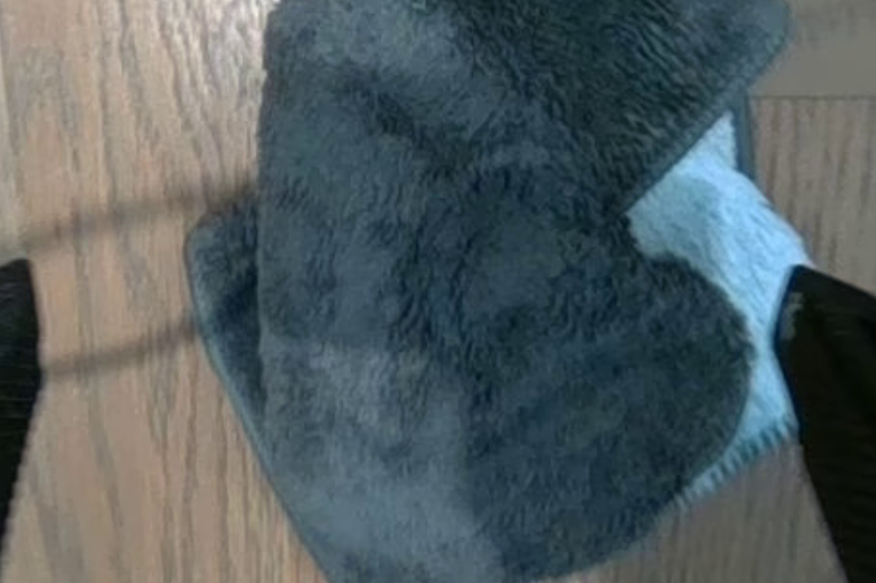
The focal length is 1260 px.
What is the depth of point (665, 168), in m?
0.245
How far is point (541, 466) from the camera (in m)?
0.273
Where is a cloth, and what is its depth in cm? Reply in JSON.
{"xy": [480, 235], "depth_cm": 24.3}
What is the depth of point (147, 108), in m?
0.285
